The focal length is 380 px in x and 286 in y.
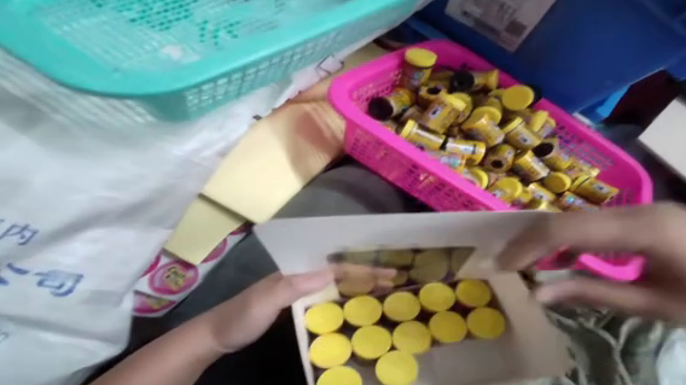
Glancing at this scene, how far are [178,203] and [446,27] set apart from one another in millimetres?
422

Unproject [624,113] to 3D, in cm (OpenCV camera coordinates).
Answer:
(68.6, -25.7, 84.4)

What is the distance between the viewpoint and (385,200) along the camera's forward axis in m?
0.38

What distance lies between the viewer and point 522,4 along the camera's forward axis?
15.54 inches

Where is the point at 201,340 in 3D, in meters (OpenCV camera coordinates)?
(-0.093, 0.132, 0.264)

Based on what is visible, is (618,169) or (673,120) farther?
(673,120)

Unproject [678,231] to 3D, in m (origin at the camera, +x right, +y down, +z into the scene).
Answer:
(0.132, 0.020, 0.130)

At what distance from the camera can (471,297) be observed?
31.0 cm

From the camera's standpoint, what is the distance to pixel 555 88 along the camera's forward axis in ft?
1.54

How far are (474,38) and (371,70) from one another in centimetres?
20.4

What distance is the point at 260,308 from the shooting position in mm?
252

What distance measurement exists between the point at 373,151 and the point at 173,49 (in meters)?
0.20

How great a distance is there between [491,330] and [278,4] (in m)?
0.43

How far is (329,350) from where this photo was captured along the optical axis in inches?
11.52

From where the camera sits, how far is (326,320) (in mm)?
310

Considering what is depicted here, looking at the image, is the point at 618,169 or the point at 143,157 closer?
the point at 143,157

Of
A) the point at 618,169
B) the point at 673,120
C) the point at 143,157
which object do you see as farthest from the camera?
the point at 673,120

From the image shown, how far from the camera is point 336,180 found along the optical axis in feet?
1.29

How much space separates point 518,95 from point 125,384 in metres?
0.46

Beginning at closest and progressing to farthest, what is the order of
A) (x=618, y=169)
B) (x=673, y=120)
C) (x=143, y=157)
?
(x=143, y=157) → (x=618, y=169) → (x=673, y=120)

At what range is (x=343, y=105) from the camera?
1.038 ft

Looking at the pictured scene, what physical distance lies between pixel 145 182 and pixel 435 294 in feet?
0.82
